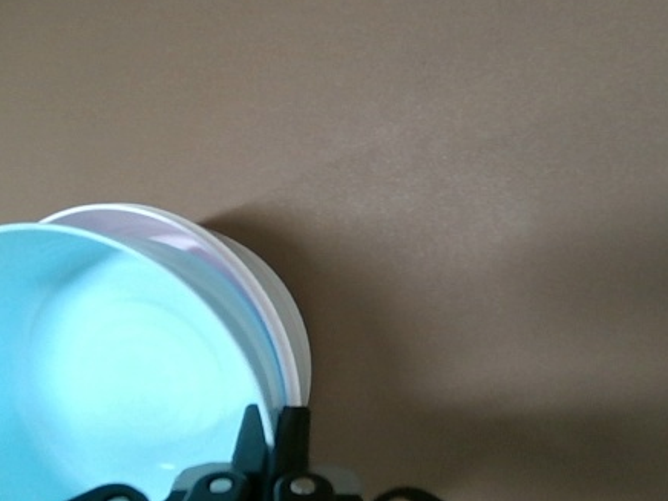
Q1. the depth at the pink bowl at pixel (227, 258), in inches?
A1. 7 in

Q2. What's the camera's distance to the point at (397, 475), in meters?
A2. 0.21 m

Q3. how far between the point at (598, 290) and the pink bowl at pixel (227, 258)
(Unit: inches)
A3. 5 in

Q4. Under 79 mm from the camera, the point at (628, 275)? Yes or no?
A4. No

